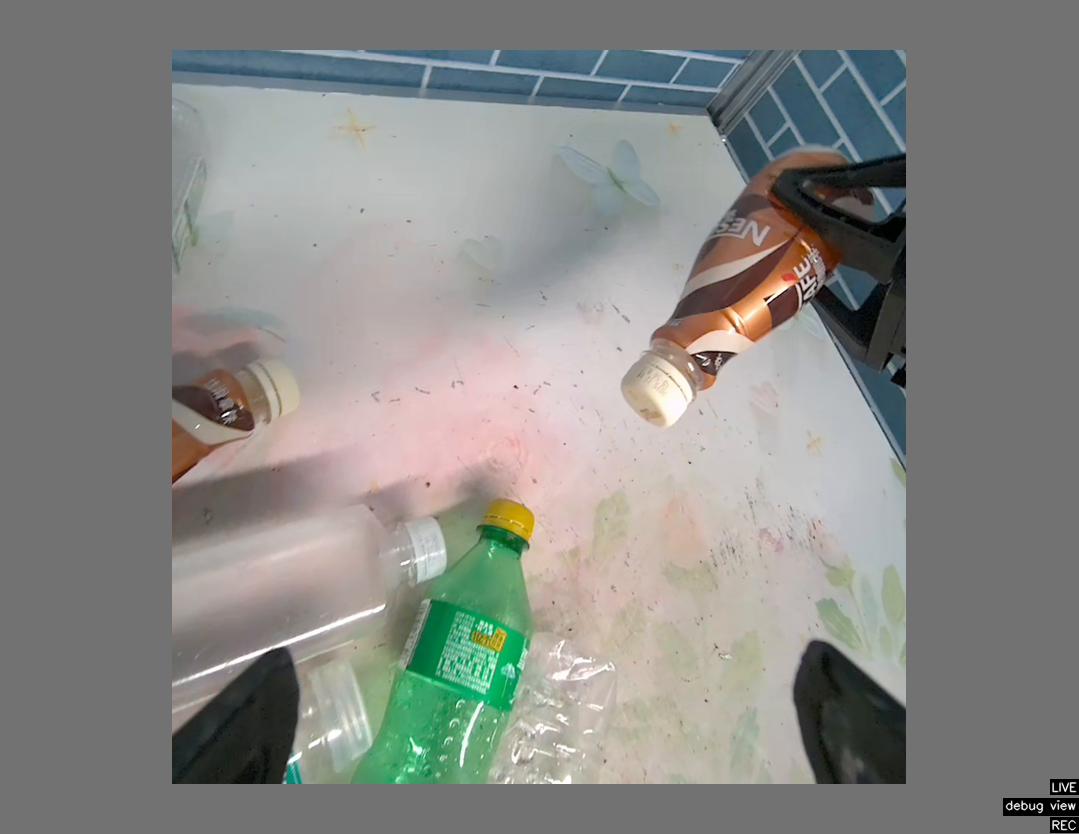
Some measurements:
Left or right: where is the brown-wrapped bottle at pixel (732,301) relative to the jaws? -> Right
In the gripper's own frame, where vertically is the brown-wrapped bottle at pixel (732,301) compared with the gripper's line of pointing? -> Up: 0.9 centimetres
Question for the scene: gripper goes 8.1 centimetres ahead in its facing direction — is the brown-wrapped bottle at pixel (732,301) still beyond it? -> Yep
